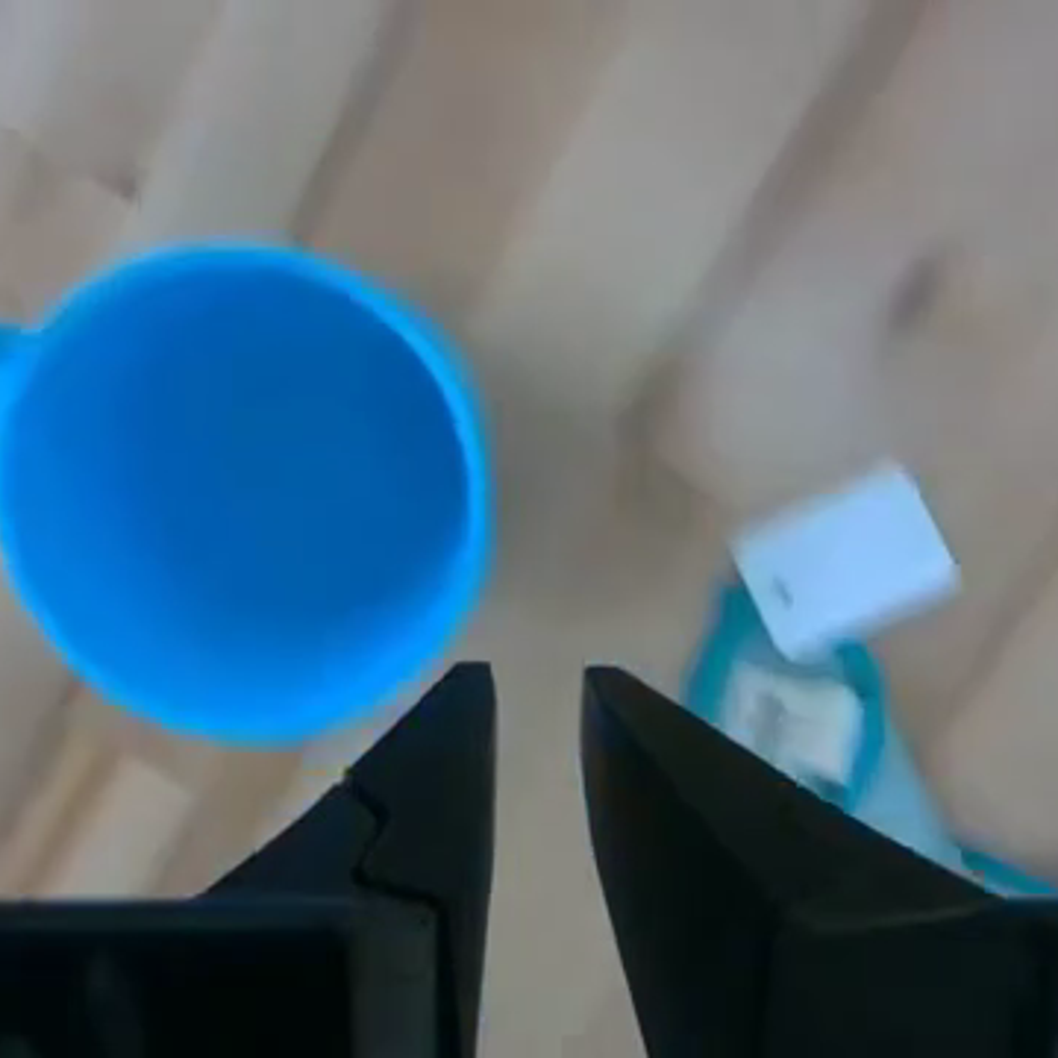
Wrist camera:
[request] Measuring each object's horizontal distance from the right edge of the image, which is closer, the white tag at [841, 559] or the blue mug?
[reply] the white tag
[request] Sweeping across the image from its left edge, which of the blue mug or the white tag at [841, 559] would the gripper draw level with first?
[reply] the blue mug
